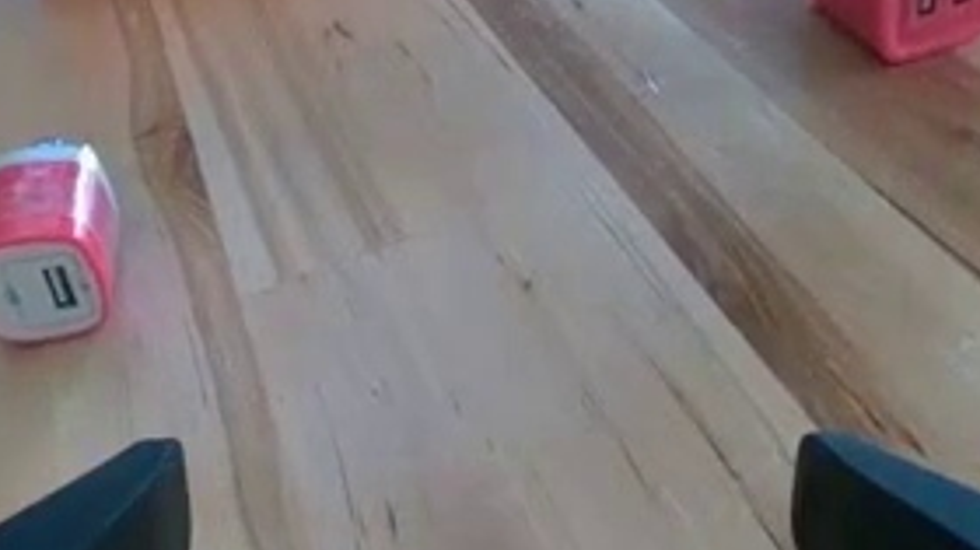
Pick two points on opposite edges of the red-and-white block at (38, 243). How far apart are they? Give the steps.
Actual size: about 4.4 cm
Edge pixels: (38, 145), (38, 341)
Size in pixels = 341 - 145 = 196 px
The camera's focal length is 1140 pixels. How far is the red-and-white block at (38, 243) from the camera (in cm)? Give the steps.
Distance = focal length * actual size / size in pixels = 1140 * 4.4 / 196 = 25.6 cm
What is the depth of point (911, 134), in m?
0.246
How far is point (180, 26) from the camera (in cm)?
35.9
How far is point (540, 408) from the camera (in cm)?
21.0
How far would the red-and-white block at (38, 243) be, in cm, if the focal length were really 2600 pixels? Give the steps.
Distance = focal length * actual size / size in pixels = 2600 * 4.4 / 196 = 58.4 cm
